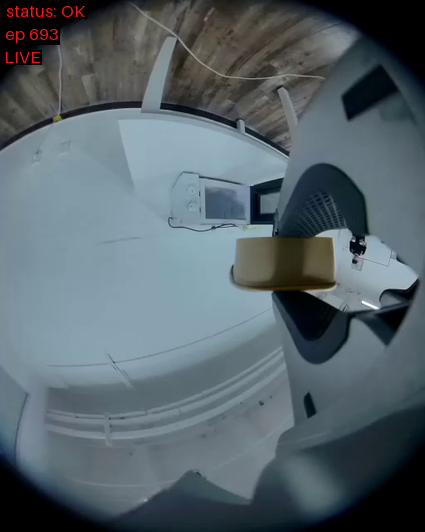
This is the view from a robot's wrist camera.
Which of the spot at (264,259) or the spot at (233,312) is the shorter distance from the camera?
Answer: The spot at (264,259).
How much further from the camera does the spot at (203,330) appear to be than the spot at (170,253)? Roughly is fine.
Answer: About 40 cm.
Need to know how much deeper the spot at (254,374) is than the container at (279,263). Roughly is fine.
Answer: About 133 cm.
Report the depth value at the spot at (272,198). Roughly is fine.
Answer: About 62 cm.
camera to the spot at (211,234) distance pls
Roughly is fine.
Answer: About 109 cm.
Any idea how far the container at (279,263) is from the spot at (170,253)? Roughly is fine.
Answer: About 95 cm.
